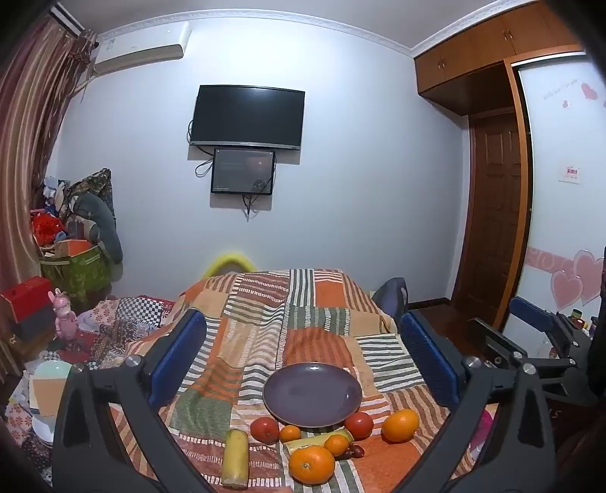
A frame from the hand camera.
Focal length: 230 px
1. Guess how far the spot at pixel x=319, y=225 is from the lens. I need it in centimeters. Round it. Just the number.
162
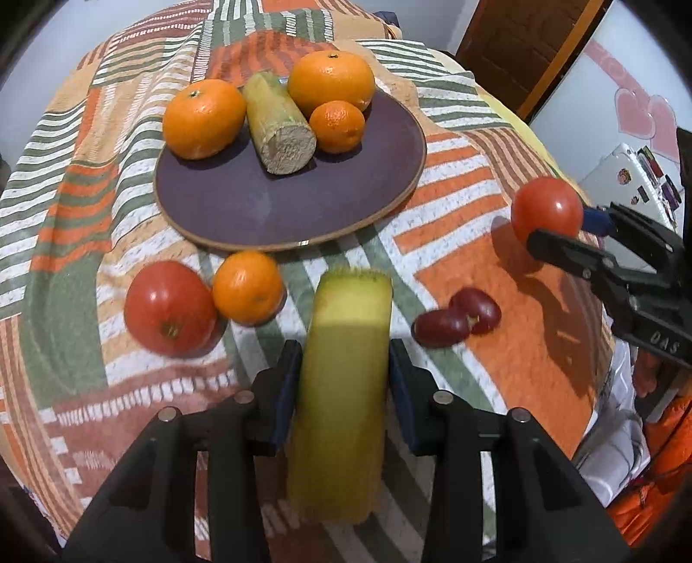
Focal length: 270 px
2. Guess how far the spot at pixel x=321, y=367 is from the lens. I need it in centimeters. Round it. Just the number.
10
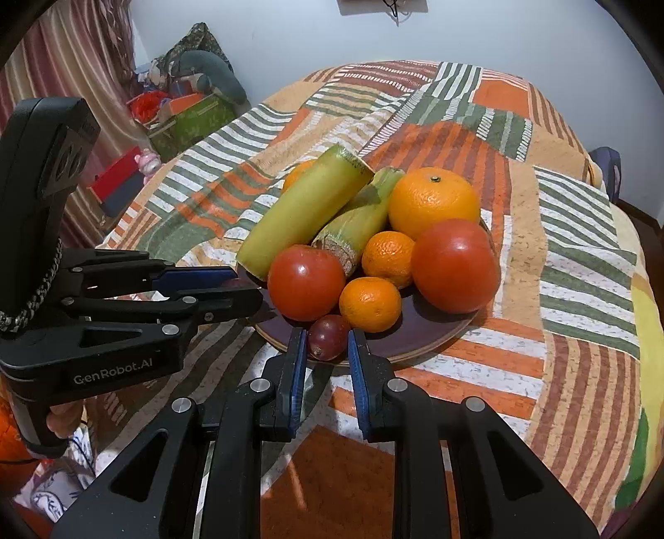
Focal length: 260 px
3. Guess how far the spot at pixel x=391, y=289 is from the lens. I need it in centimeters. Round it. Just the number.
13
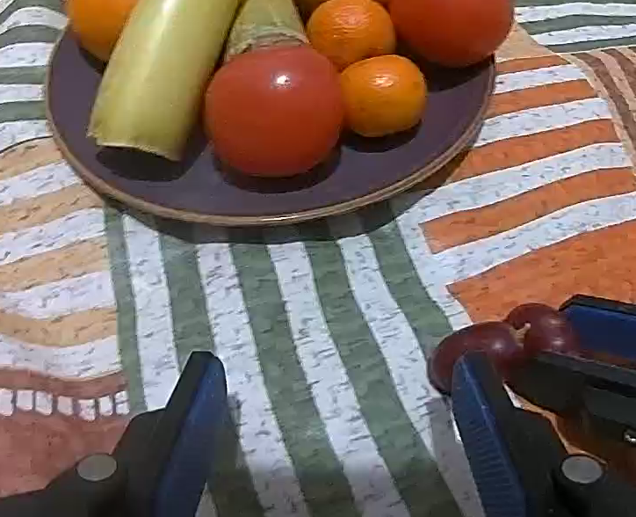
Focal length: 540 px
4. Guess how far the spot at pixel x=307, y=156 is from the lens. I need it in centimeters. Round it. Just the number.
17
